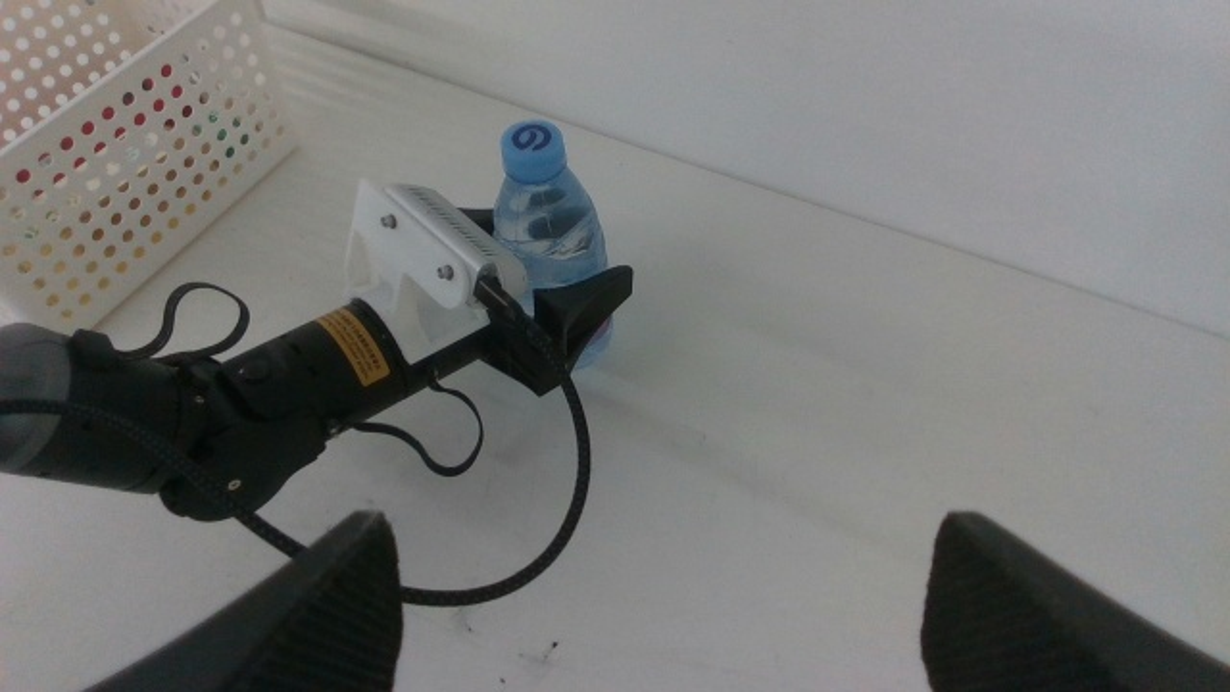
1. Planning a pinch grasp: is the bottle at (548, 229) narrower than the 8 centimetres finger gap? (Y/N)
Y.
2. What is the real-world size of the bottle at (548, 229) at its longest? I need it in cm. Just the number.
8.7
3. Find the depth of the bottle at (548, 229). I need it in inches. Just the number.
17.5
